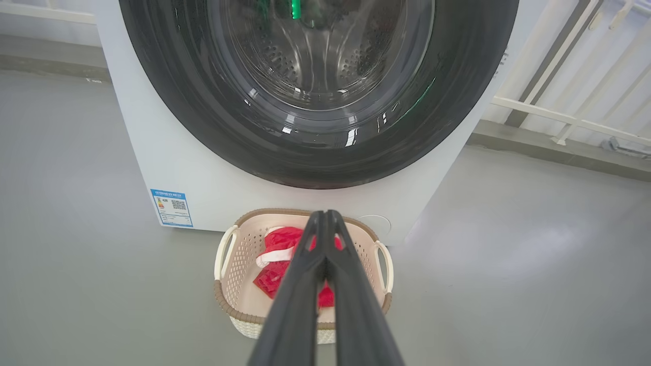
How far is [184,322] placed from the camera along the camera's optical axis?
42.9 cm

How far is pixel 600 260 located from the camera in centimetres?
77.0

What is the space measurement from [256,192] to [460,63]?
40.1 centimetres

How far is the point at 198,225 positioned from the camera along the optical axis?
54.7 centimetres

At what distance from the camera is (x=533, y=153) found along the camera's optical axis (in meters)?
1.303

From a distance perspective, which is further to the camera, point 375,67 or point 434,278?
point 434,278

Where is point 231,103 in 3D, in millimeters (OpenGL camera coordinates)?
(-137, 109, -359)

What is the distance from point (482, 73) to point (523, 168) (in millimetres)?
1112

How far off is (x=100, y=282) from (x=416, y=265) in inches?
26.58

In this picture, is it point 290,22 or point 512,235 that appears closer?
point 290,22

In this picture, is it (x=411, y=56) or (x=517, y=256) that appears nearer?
(x=411, y=56)

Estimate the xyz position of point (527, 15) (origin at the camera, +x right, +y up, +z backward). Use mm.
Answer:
(270, 218, -315)

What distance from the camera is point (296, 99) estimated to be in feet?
1.360

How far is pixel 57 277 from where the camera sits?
0.440 metres

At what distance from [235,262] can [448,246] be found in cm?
56.2

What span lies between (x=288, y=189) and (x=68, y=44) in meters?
1.289

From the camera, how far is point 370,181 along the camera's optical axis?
1.462 ft

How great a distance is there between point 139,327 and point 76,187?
1.418 ft

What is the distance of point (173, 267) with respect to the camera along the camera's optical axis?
49.9 centimetres

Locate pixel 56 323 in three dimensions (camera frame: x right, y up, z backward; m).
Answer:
(-0.455, -0.244, -0.386)

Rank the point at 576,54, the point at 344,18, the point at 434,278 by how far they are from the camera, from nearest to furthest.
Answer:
the point at 344,18
the point at 434,278
the point at 576,54

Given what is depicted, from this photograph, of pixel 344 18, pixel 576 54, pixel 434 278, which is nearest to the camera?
pixel 344 18

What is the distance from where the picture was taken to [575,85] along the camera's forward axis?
1.245 metres
